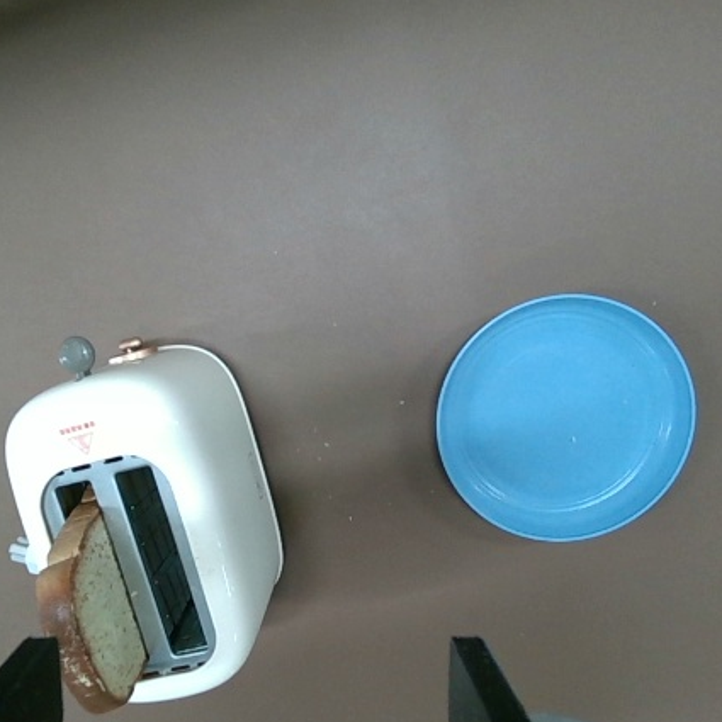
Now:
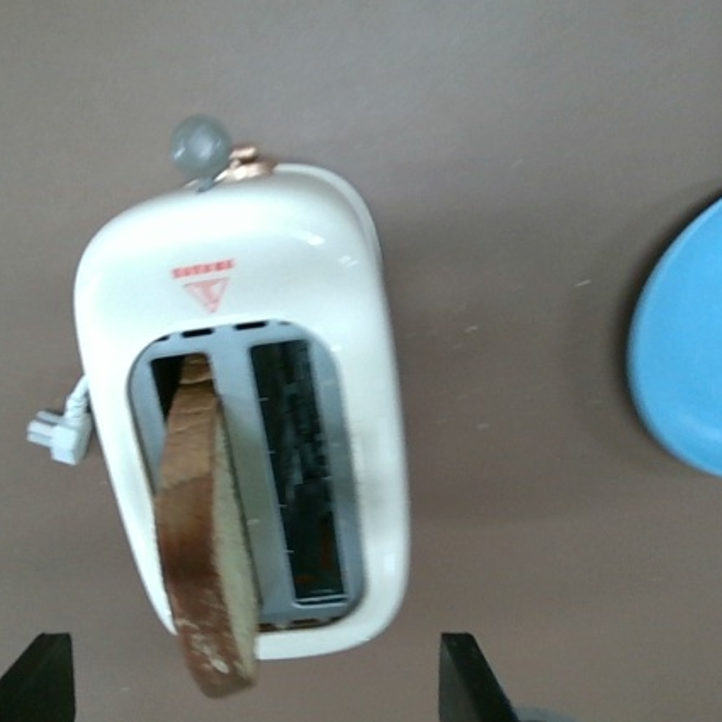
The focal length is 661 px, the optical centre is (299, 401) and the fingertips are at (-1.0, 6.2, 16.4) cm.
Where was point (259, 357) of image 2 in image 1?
[122, 480]
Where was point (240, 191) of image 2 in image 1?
[102, 377]
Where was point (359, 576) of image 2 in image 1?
[211, 630]
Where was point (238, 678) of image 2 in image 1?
[102, 692]
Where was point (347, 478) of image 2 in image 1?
[190, 557]
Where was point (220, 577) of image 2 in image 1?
[82, 620]
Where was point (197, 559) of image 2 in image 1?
[62, 608]
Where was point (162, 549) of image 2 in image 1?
[40, 602]
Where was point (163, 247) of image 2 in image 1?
[53, 416]
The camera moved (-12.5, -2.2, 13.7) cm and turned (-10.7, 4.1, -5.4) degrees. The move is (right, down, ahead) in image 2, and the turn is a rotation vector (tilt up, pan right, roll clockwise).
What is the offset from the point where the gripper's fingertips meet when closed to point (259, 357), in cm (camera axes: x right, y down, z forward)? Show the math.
Same point in image 1: (122, 480)
Lens distortion: small
Without the rotation = (122, 480) rotated by (10.7, -4.1, 5.4) degrees = (70, 337)
Disparity in x = 70 - 259 = -189 px
Pixels from centre = 70 - 299 = -229 px
Depth = (focal length * move right - pixels from centre * move ahead) / disparity = (661 * (-12.5) - (-229) * 13.7) / (-189) = (-8262.5 - (-3137.3)) / (-189) = -5125.2 / (-189) = 27.1 cm
Right of the camera = (x - centre x) * depth / focal length = (259 - 299) * 27.1 / 661 = -1.6 cm
Down from the camera = (y - centre y) * depth / focal length = (357 - 401) * 27.1 / 661 = -1.8 cm
From the fingertips = (right, down, depth) - fingertips = (-1.6, -1.8, 27.1) - (-1.0, 6.2, 16.4) = (-0.6, -8.0, 10.7) cm
Between the fingers? no
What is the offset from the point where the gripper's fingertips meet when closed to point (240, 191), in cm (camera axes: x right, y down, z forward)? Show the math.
Same point in image 1: (102, 377)
Lens distortion: small
Without the rotation = (102, 377) rotated by (10.7, -4.1, 5.4) degrees = (52, 227)
Disparity in x = 52 - 240 = -188 px
Pixels from centre = 52 - 299 = -247 px
Depth = (focal length * move right - pixels from centre * move ahead) / disparity = (661 * (-12.5) - (-247) * 13.7) / (-188) = (-8262.5 - (-3383.9)) / (-188) = -4878.6 / (-188) = 26.0 cm
Right of the camera = (x - centre x) * depth / focal length = (240 - 299) * 26.0 / 661 = -2.3 cm
Down from the camera = (y - centre y) * depth / focal length = (191 - 401) * 26.0 / 661 = -8.3 cm
From the fingertips = (right, down, depth) - fingertips = (-2.3, -8.3, 26.0) - (-1.0, 6.2, 16.4) = (-1.3, -14.5, 9.6) cm
Between the fingers? no
